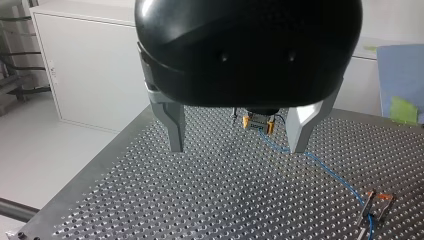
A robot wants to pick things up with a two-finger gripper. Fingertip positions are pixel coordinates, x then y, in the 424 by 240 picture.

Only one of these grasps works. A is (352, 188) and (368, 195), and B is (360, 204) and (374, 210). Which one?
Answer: B

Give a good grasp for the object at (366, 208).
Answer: [[357, 207], [374, 215]]

